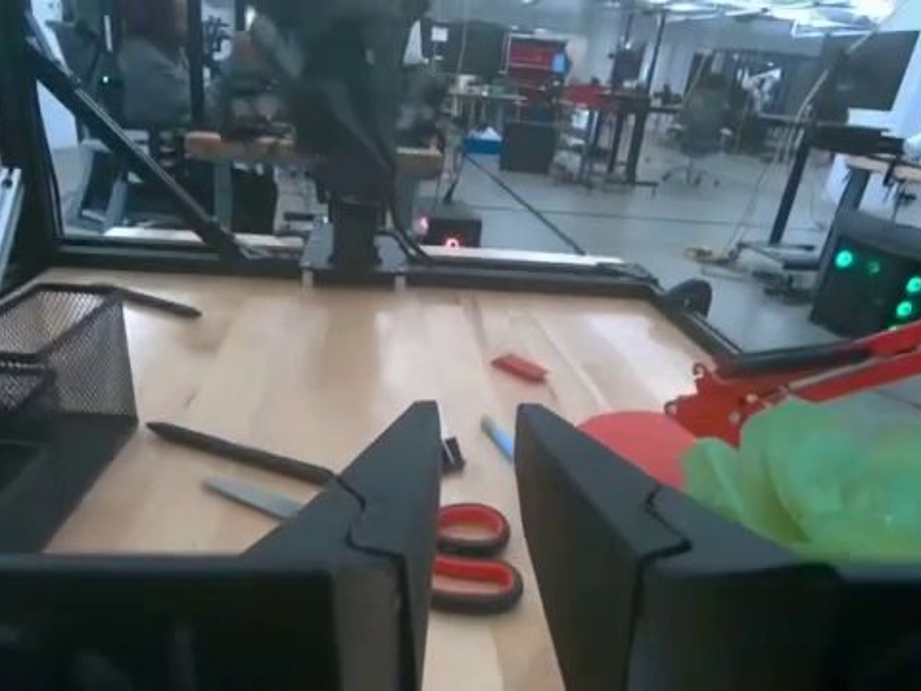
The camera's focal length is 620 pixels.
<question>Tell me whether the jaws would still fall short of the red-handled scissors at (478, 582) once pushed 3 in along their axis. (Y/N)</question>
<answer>Y</answer>
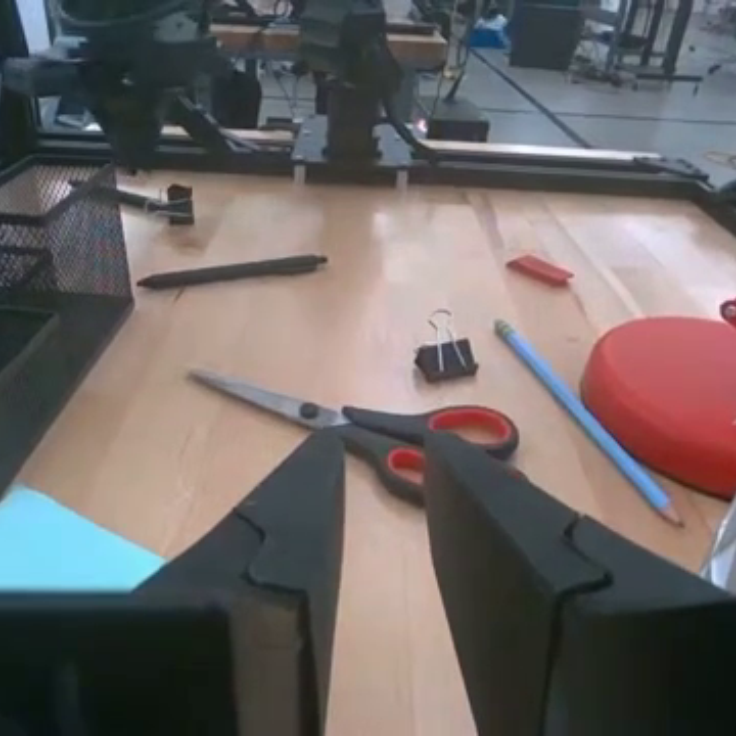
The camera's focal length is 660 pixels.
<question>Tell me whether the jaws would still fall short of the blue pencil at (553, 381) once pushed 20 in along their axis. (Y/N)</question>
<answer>N</answer>
